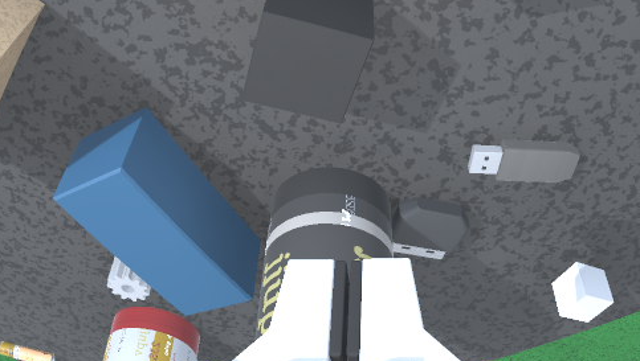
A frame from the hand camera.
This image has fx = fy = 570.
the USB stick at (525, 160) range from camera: 22.0 cm.
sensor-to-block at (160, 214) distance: 20.9 cm.
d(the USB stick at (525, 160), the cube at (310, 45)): 10.9 cm.
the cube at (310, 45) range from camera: 15.9 cm.
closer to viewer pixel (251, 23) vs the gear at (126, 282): Pixel (251, 23).
